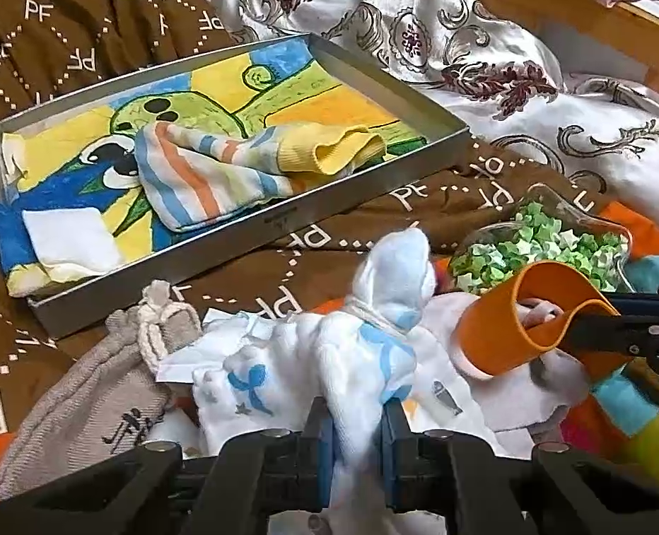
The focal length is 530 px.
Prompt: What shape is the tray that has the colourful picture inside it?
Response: The tray is rectangular.

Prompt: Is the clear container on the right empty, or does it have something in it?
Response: It is filled with small green and white pieces.

Prompt: For this photo, is point (505, 256) or point (559, 3) closer to the camera?
Response: point (505, 256)

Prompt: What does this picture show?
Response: A black gripper holds a white and blue cloth item above a brown patterned cover, with a striped cloth item on a painted tray, a drawstring pouch and other small things around it.

Prompt: Looking at this photo, what's the depth of point (612, 316) in inches? Leave out the unit.
Response: 8.9

Prompt: How much extra distance from the camera does the tray at (415, 98) have compared with the sock at (210, 183) in inches? Leave out the unit.
Response: 3.6

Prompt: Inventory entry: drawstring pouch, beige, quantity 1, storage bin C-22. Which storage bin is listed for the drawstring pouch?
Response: Bin C-22

